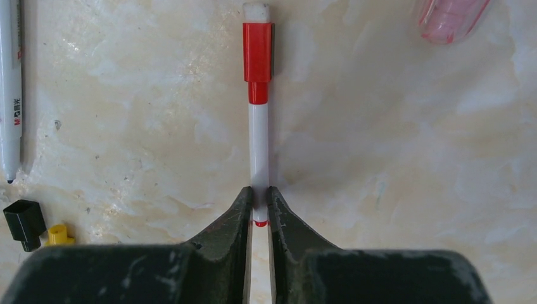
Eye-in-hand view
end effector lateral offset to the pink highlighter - 0.073 meters right
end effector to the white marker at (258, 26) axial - 0.030 meters
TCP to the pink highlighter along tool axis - 0.026 meters
